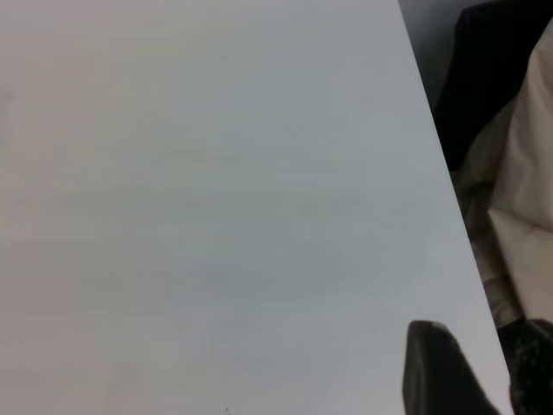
For the spot at pixel (228, 375) versus the spot at pixel (416, 274), the deeper object is the spot at pixel (416, 274).
Going straight from the spot at pixel (101, 358) to the spot at pixel (149, 56) covers 33.5 centimeters.
Taking depth into account, the spot at pixel (99, 175) and the spot at pixel (259, 346) are 22.3 centimeters apart.
Given the spot at pixel (149, 56) and the spot at pixel (101, 358), the farther one from the lens is the spot at pixel (149, 56).
Straight-line distance, the spot at pixel (228, 375) to the spot at pixel (280, 121): 27.3 centimeters.
From where the picture was taken, the spot at pixel (99, 175) is about 50.9 centimeters away.
The estimated depth of the spot at pixel (259, 346) from the camera is 44.7 centimeters.
